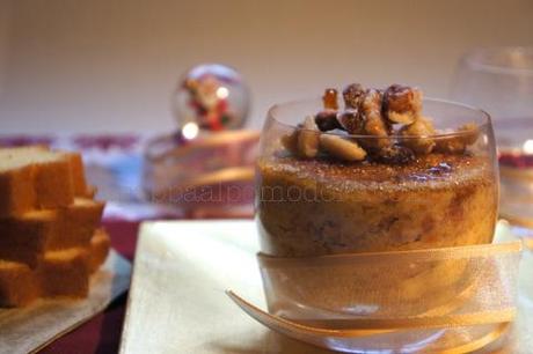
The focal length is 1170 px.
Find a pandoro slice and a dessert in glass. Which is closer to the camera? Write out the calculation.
Pandoro slice: pixel (64, 273), depth ≈ 45.5 cm
Dessert in glass: pixel (372, 201), depth ≈ 37.1 cm
Comparison: 37.1 < 45.5
Closer to the camera: dessert in glass
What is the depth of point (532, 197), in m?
0.57
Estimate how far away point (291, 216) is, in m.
0.39
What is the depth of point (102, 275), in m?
0.48
